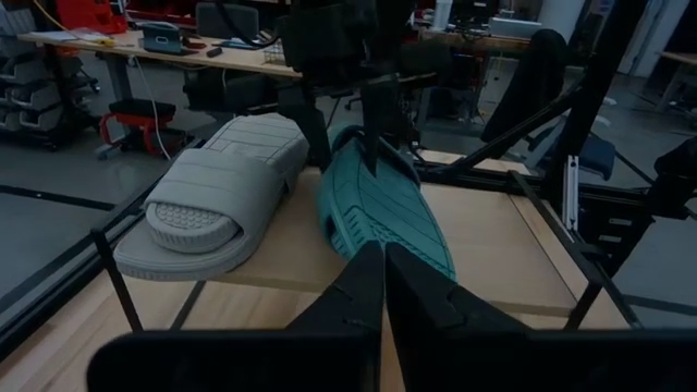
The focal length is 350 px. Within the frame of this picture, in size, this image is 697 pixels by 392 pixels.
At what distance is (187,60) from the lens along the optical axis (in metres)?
2.180

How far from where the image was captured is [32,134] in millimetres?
2851

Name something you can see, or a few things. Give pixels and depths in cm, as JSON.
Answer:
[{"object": "light grey slipper", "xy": [212, 190], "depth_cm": 31.3}]

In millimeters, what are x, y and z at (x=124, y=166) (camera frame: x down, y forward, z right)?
(-263, 2766, -1790)

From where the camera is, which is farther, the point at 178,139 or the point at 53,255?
the point at 178,139

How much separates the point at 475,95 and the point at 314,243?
3446 mm

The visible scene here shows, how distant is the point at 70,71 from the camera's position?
2.957m

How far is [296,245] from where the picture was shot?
0.343 m

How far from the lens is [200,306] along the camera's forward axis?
0.457 metres

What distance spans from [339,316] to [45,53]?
12.406ft

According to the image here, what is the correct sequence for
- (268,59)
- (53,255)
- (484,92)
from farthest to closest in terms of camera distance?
1. (484,92)
2. (268,59)
3. (53,255)

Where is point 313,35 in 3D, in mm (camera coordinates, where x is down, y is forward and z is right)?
(-112, 239, -26)

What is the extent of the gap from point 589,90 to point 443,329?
786mm

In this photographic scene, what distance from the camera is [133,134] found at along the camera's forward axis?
2.908 metres

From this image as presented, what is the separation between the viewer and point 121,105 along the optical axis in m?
2.873

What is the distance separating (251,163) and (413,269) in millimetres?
287

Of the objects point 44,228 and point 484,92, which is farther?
point 484,92

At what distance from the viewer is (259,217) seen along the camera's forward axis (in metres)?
0.324
